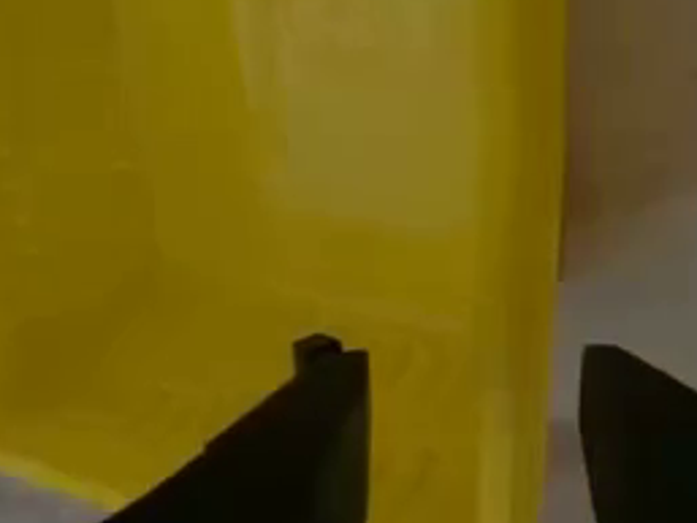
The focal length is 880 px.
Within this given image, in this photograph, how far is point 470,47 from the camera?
0.16 metres

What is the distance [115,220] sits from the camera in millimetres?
196

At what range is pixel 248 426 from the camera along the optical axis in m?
0.08

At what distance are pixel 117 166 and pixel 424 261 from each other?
70mm

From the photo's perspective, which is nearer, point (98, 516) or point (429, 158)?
point (429, 158)

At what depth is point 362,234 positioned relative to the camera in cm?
18.5

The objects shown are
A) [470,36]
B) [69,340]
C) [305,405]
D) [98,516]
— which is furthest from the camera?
[98,516]

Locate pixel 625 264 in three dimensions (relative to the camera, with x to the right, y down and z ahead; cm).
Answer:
(5.6, 0.1, 17.3)

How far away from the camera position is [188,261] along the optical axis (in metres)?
0.21

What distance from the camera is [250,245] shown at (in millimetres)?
199

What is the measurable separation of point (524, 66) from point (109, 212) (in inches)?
4.85

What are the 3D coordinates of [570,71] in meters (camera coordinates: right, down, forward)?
(0.041, -0.035, 0.160)

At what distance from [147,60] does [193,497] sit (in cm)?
14.0

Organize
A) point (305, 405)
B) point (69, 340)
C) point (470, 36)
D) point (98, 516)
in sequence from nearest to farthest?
point (305, 405)
point (470, 36)
point (69, 340)
point (98, 516)

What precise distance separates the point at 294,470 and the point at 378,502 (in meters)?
0.08

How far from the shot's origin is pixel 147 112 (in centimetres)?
19.5

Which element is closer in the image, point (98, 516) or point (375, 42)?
point (375, 42)

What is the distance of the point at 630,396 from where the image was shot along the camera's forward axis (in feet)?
0.29

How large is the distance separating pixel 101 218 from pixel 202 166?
0.078 ft

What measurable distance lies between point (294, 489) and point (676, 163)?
117mm

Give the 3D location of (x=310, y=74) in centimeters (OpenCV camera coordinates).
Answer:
(-0.7, -3.7, 17.4)

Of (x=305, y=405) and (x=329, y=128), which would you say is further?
(x=329, y=128)

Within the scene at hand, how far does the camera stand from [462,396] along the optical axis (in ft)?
0.56
